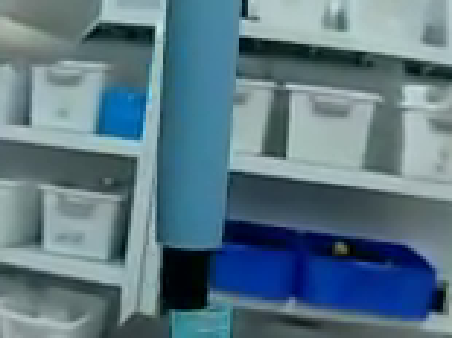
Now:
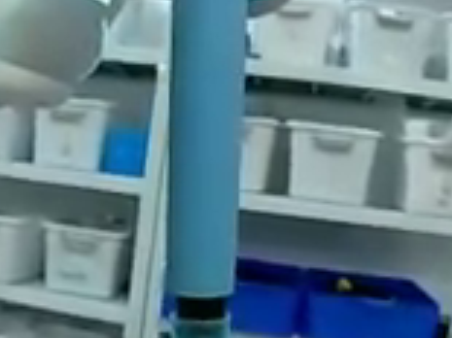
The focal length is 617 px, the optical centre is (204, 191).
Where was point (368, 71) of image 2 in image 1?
[367, 35]
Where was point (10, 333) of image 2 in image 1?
[7, 296]
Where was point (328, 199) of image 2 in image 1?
[325, 162]
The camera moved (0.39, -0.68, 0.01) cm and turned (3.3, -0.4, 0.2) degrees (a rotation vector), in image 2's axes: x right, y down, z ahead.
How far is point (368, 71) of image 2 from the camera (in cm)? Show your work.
Same point in image 1: (367, 35)
Lens distortion: too large to triangulate
Depth ≈ 189.1 cm
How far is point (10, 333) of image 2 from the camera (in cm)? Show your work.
Same point in image 1: (7, 296)
Lens distortion: too large to triangulate
Depth ≈ 210.1 cm
